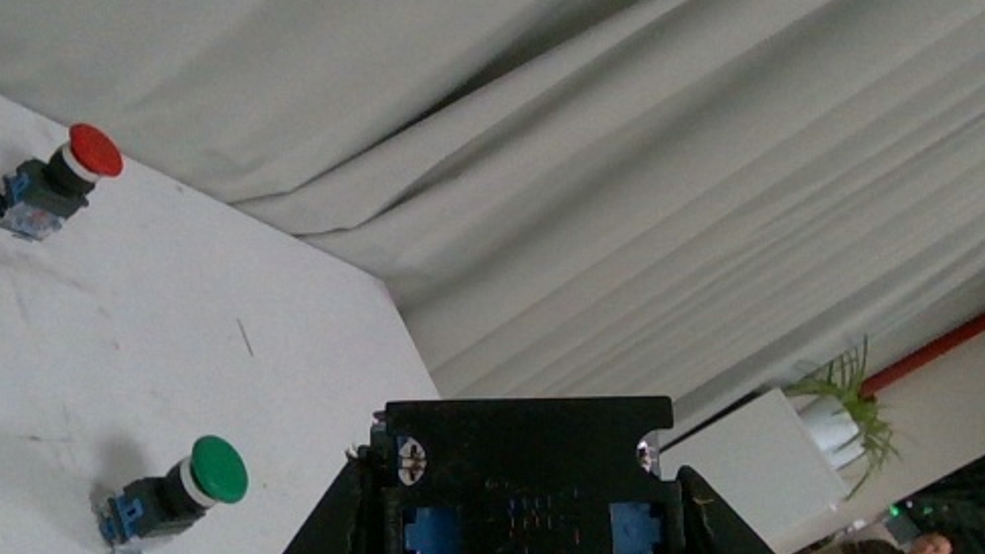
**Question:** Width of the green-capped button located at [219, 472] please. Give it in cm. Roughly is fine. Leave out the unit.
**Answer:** 4

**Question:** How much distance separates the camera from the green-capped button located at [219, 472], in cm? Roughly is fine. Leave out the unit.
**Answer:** 42

